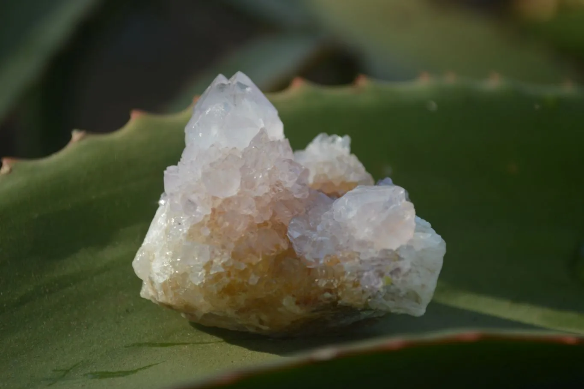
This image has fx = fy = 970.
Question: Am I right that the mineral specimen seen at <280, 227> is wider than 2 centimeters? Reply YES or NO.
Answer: YES

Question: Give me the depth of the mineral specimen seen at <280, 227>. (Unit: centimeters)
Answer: 15.2

